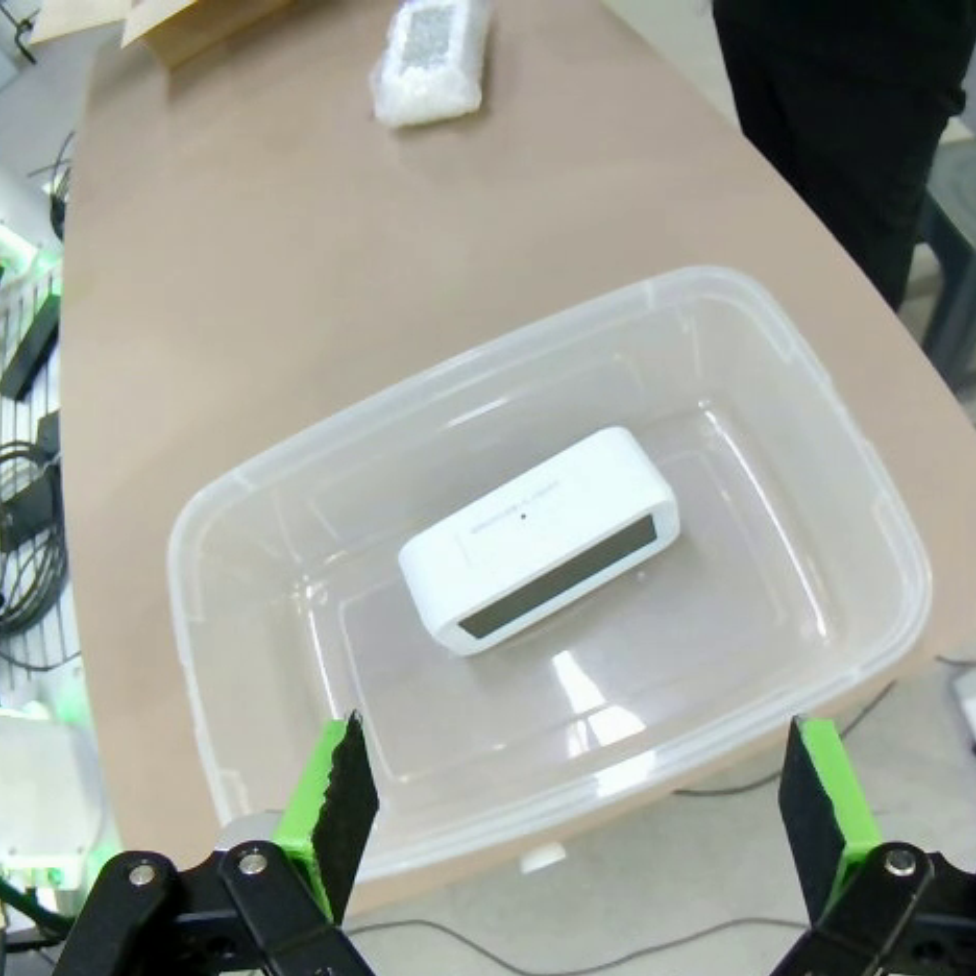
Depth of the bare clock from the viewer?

About 35.1 cm.

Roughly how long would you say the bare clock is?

About 13.2 cm.

